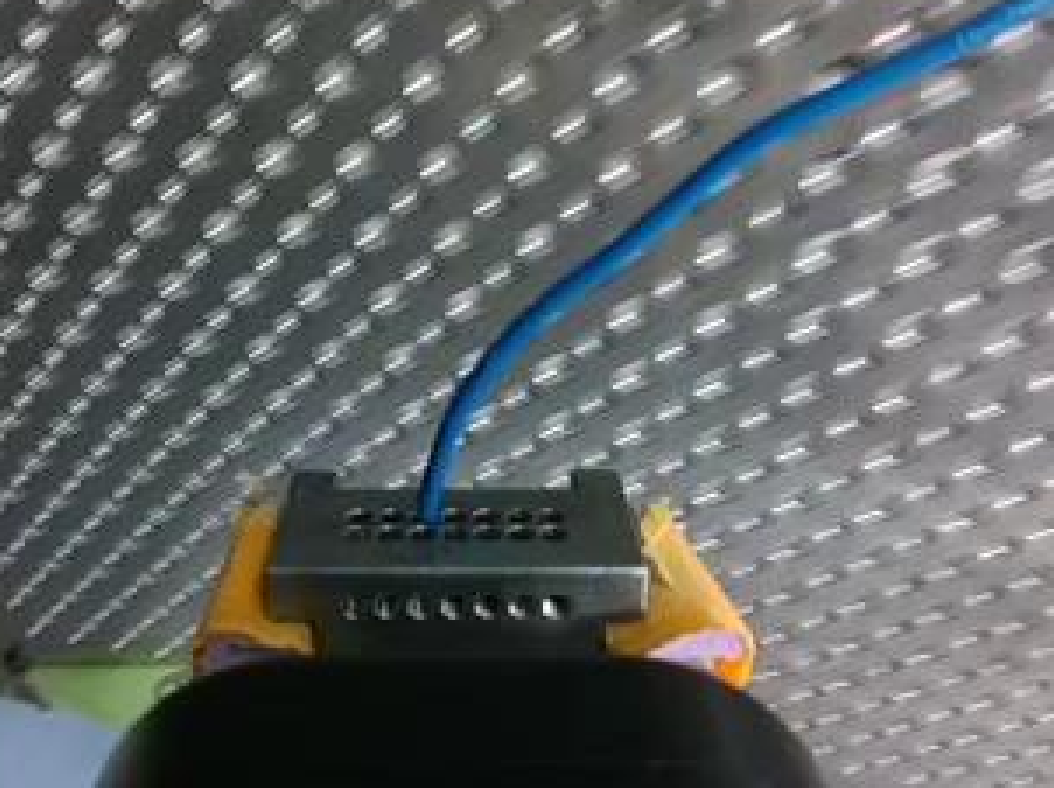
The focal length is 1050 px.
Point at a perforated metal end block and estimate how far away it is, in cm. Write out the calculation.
Pixel: (509, 576)
Endpoints: (271, 562), (642, 562)
Span in pixels = 642 − 271 = 371 px
Real span ≈ 4.0 cm
Depth = focal length × real span / span in pixels = 1050 × 4.0 / 371 = 11.3 cm
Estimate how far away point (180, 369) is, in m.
0.304
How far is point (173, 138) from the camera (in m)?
0.246
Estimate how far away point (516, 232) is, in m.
0.240
